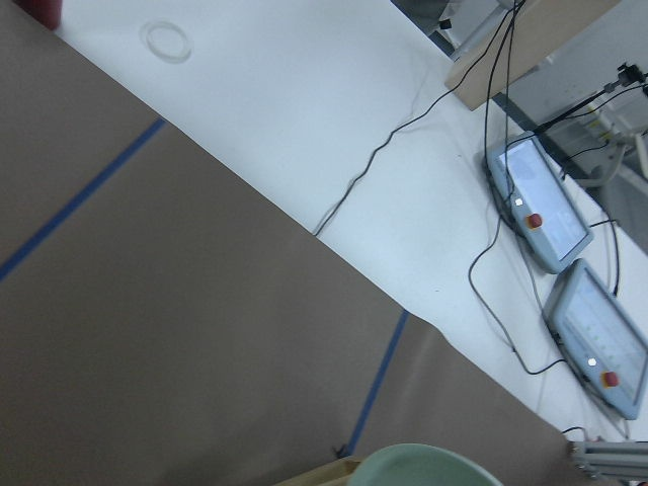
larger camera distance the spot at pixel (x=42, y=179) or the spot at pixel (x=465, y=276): the spot at pixel (x=465, y=276)
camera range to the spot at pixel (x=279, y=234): 57 cm
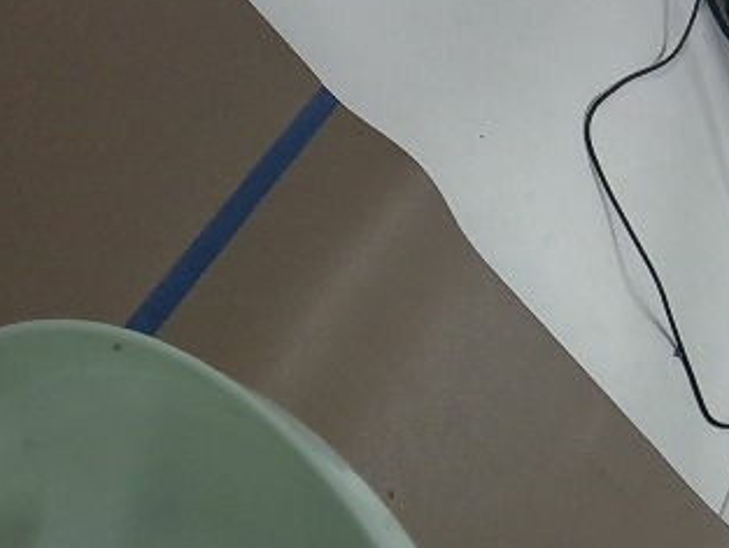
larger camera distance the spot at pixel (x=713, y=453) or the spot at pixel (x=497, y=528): the spot at pixel (x=713, y=453)
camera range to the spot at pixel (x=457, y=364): 46 cm
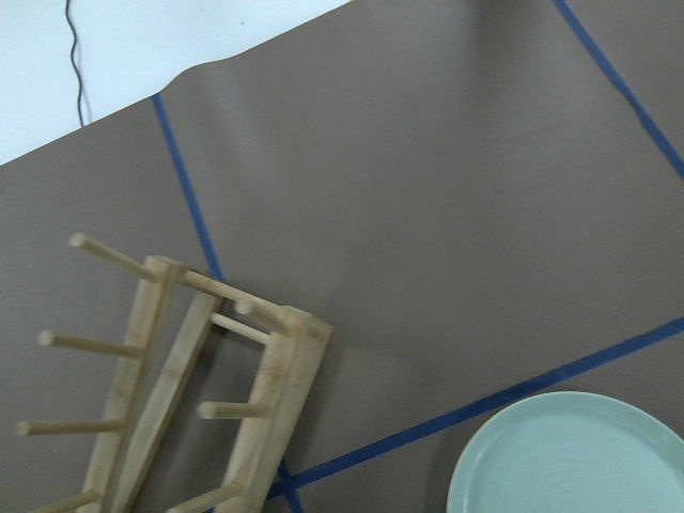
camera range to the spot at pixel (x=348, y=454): 38 cm
